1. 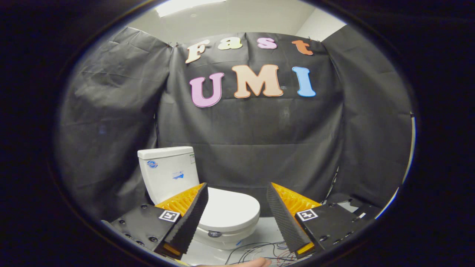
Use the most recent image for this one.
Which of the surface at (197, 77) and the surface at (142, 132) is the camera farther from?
the surface at (197, 77)
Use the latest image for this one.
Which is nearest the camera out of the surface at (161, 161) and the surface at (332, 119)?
the surface at (161, 161)
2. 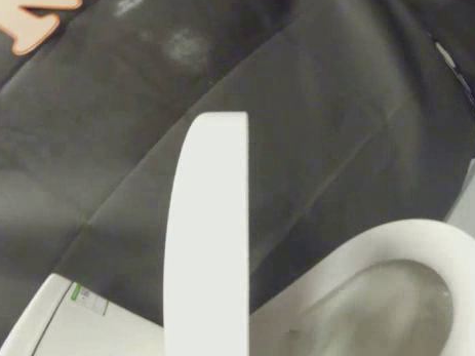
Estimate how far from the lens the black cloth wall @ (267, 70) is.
~27.9 in
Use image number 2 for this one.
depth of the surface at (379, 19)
~30.4 in
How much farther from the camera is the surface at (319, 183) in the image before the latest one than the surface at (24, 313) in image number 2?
16.6 in
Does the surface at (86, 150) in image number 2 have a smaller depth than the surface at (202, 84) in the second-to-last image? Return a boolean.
true
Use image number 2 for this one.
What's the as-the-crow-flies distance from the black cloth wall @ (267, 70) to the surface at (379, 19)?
~15.7 in
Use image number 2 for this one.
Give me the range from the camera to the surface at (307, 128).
~28.7 in
